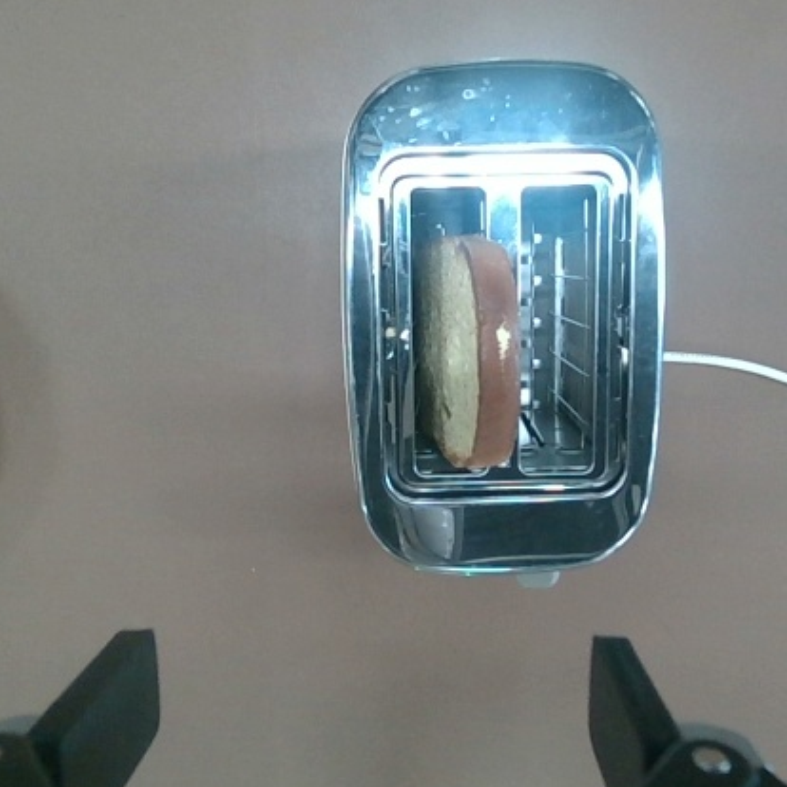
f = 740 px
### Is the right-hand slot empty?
Yes, it's empty.

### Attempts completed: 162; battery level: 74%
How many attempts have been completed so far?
162 attempts

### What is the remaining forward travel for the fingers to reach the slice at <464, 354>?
16.3 cm.

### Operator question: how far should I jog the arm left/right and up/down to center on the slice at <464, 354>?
Right 2.7 cm / up 5.5 cm.

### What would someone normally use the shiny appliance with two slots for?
It is normally used for toasting slices of bread.

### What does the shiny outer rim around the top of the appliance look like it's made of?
Polished, chrome-like metal

